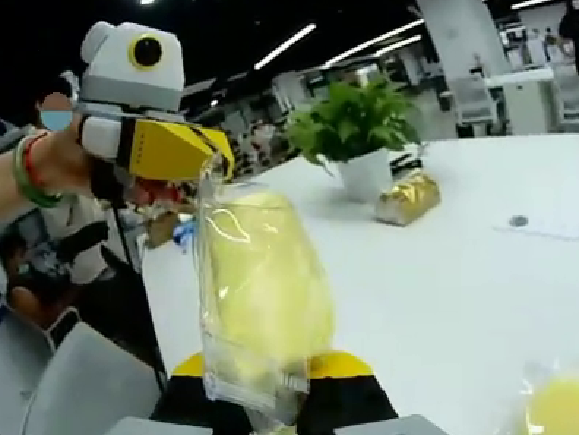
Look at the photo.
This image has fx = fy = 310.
<question>how far away is point x=139, y=299 from the camera in this shot</question>
<answer>105.3 cm.</answer>
<question>distance camera point x=275, y=295</question>
<answer>8.9 cm.</answer>
<question>Can you tell how far point x=337, y=179 is from the camera?</question>
<answer>120.6 cm.</answer>
<question>In this picture, how far from the camera is point x=462, y=47?</question>
<answer>398.6 cm.</answer>
<question>is point x=325, y=199 further away than 44 cm from cam
(yes/no)</question>
<answer>Yes.</answer>
<question>Please compute the straight-line distance between point x=139, y=299 and point x=103, y=384.</question>
<answer>81.3 cm.</answer>
<question>the depth at point x=470, y=62?</question>
<answer>401.8 cm.</answer>
